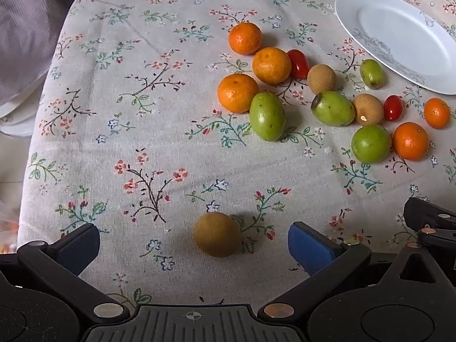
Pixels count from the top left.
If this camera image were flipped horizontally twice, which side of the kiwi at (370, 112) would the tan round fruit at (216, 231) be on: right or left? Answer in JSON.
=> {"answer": "left"}
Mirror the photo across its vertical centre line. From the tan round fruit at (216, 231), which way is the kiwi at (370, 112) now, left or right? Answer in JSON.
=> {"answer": "left"}
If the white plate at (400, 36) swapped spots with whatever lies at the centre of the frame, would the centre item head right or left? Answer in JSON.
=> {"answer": "right"}
